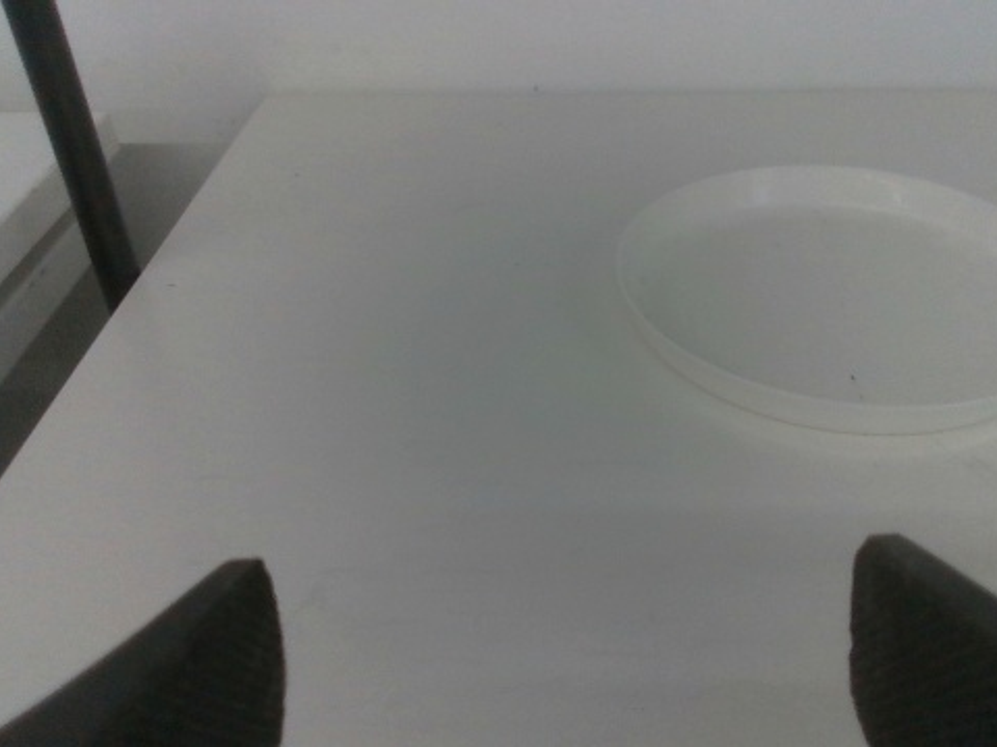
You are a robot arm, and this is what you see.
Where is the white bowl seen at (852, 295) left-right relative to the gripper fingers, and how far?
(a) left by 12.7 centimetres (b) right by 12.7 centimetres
b
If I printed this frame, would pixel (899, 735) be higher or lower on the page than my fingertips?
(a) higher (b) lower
b
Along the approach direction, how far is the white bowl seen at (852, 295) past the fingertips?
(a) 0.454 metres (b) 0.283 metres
b
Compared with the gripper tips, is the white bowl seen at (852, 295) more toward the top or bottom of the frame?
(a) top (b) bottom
a
